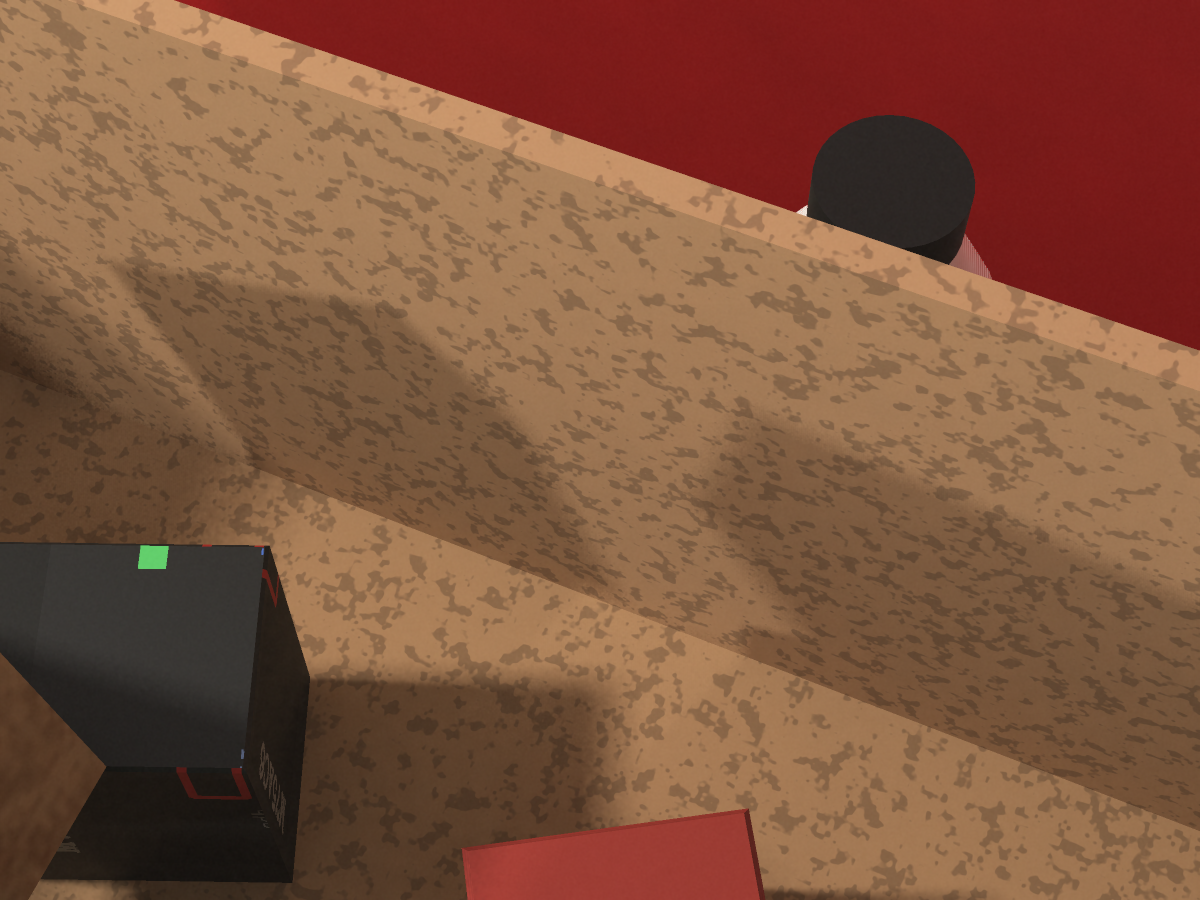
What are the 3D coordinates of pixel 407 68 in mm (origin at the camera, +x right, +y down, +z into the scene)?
(-82, -162, 923)

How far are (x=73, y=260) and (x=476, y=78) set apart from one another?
0.455 m

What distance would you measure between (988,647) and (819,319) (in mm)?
109

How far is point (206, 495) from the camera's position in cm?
52.3

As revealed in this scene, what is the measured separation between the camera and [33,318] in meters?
0.505

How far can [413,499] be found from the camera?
0.504 metres

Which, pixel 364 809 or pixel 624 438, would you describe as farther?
pixel 364 809

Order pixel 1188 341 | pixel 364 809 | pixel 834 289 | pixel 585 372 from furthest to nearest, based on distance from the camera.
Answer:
pixel 1188 341 > pixel 364 809 > pixel 585 372 > pixel 834 289

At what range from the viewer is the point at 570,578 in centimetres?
50.6

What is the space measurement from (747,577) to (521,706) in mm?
66

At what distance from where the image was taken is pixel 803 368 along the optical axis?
1.266 feet

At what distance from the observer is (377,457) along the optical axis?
0.492 metres

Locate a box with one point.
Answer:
(167,703)

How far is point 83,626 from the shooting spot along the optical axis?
43.0cm

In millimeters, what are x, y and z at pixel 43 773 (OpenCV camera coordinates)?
(-100, 58, 388)

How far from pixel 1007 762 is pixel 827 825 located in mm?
44

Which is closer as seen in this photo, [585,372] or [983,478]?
[983,478]

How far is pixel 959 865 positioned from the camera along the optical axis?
1.570ft
